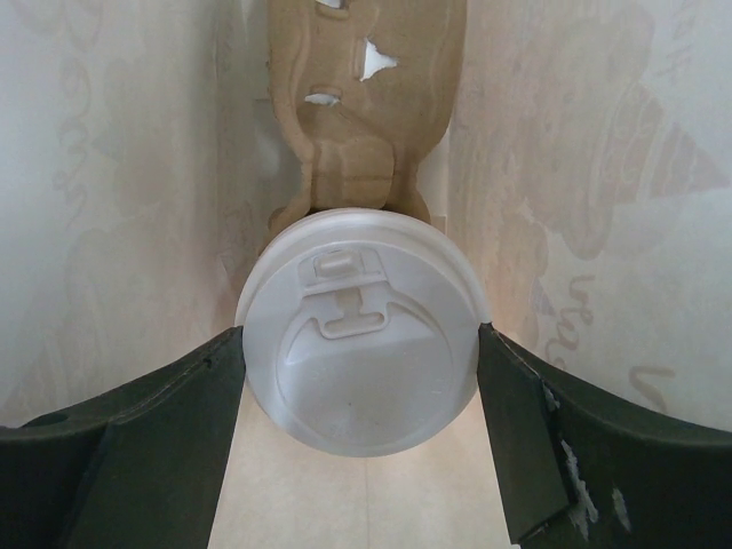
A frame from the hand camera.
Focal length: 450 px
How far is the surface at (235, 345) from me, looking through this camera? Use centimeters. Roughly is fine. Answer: 13 cm.
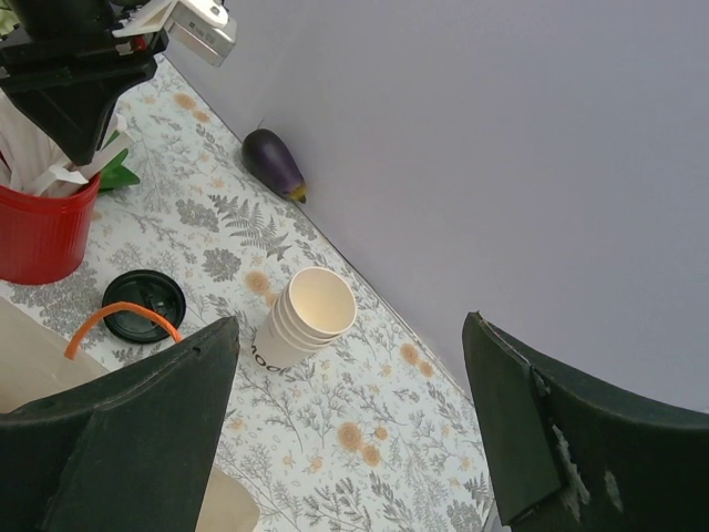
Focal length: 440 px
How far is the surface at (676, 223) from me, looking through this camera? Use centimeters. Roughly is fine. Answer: 53 cm.
